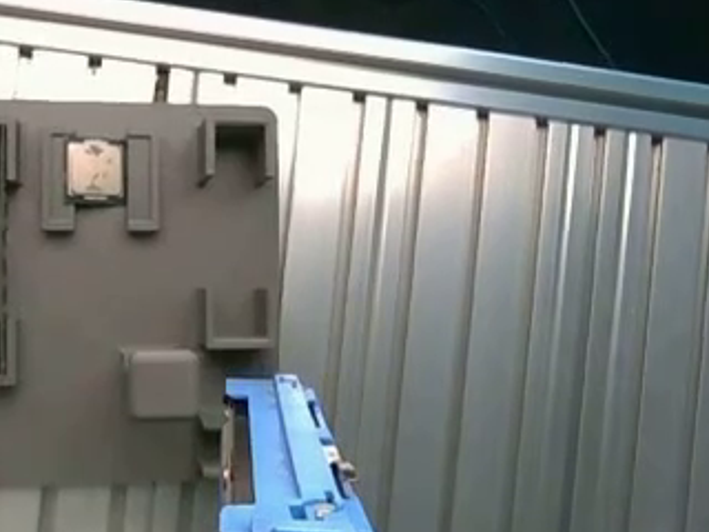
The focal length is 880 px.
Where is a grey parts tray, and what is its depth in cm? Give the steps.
Location: (98, 238)
Endpoints: (93, 483), (96, 104)
Apparent span = sqrt((96 - 93)^2 + (483 - 104)^2) = 379 px
Physical span: about 21.5 cm
Depth = focal length * physical span / apparent span = 880 * 21.5 / 379 = 49.9 cm
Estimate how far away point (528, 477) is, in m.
0.54
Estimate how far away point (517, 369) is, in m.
0.54
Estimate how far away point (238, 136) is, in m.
0.49
